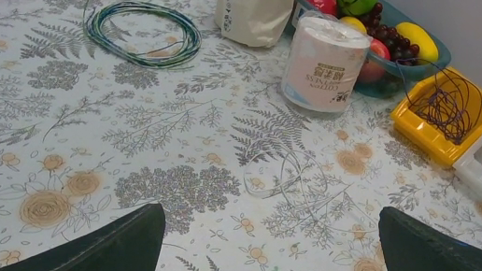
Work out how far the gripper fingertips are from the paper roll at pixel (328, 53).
~15.3in
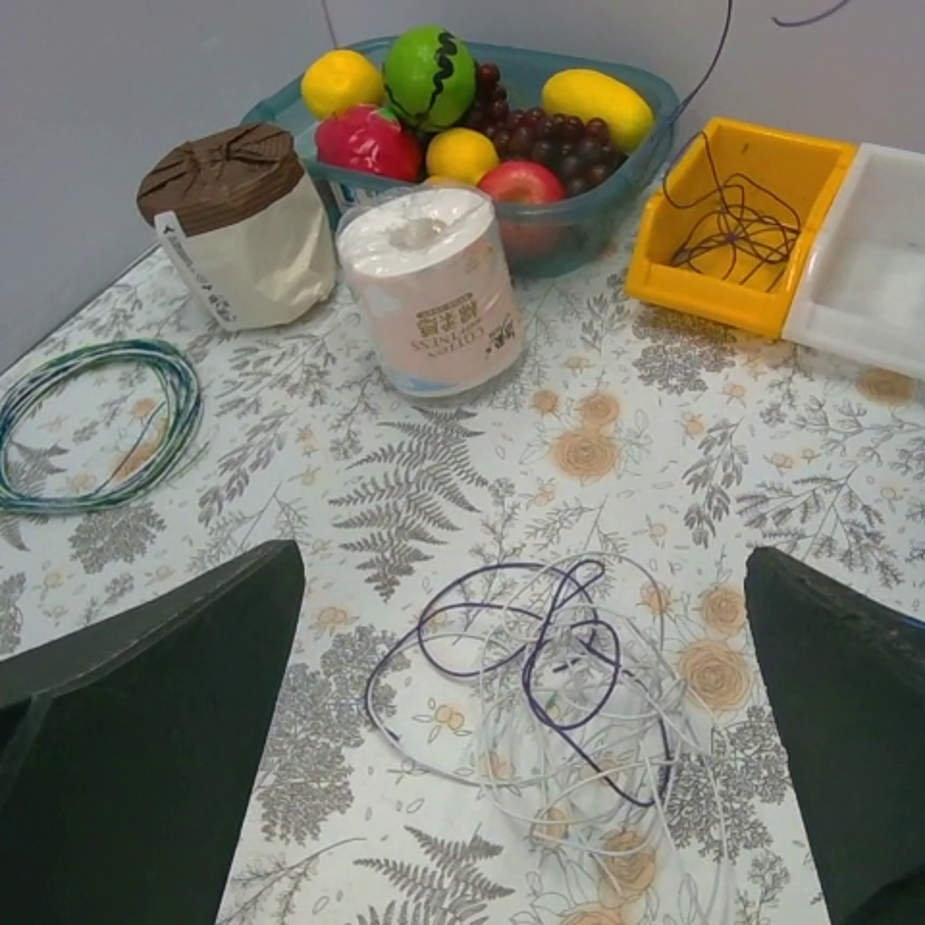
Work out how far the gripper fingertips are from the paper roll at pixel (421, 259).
~14.2in
